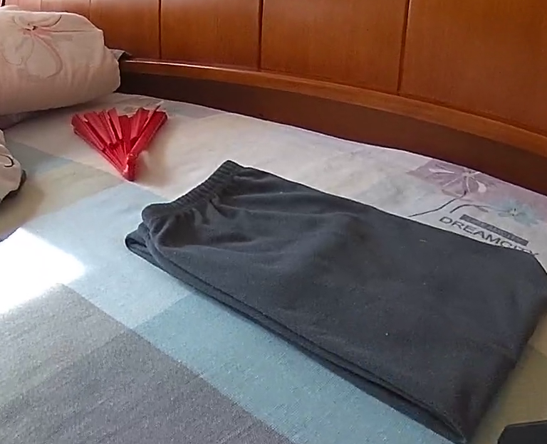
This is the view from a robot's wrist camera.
<question>The spot at pixel (466, 100) is less than 60 inches from camera, true? Answer in JSON.</question>
<answer>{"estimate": true}</answer>
<question>Compare the spot at pixel (101, 307) with the spot at pixel (181, 172): which one is closer to the camera? Answer in JSON.</question>
<answer>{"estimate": "spot at pixel (101, 307)"}</answer>
<question>The spot at pixel (352, 312) is how far from the camera (inches)? Answer in JSON.</question>
<answer>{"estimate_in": 13.9}</answer>
<question>If I'm looking through this camera, how far away is the spot at pixel (146, 65) (inches)? Answer in JSON.</question>
<answer>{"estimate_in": 40.2}</answer>
<question>How far away does the spot at pixel (206, 10) sit from the point where this was shot (inches)? Answer in JSON.</question>
<answer>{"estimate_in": 36.3}</answer>
<question>Let me know whether the spot at pixel (42, 100) is farther from the camera than 50 inches. Answer in JSON.</question>
<answer>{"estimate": false}</answer>
